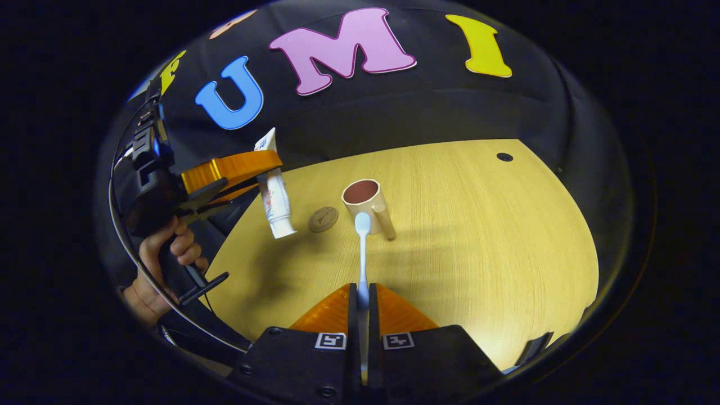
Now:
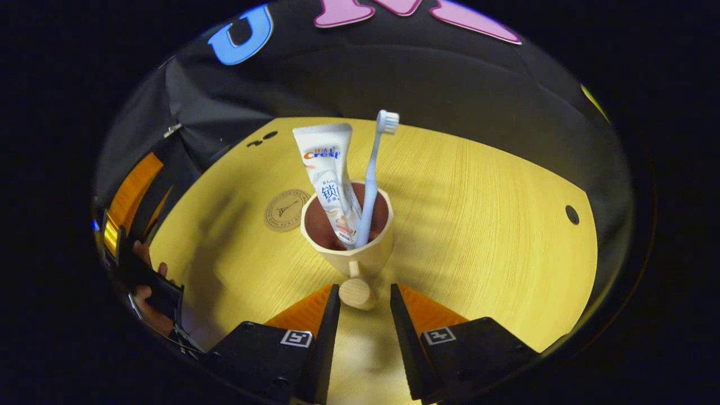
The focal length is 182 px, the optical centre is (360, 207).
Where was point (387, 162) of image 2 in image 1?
[370, 178]
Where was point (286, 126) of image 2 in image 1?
[290, 177]
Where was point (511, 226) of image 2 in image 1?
[455, 178]
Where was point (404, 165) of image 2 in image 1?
[381, 174]
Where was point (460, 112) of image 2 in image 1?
[401, 132]
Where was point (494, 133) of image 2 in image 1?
[427, 135]
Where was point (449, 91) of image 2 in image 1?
[388, 122]
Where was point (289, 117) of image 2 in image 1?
[291, 170]
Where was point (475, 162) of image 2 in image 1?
[422, 157]
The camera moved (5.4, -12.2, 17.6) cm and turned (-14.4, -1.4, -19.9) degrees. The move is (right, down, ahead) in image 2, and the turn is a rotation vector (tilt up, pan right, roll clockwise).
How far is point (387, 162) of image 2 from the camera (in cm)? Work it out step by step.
Match in image 1: (370, 178)
Lens distortion: too large to triangulate
Estimated depth ≈ 31.3 cm
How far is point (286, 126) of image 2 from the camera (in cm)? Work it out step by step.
Match in image 1: (290, 177)
Lens distortion: too large to triangulate
Estimated depth ≈ 51.2 cm
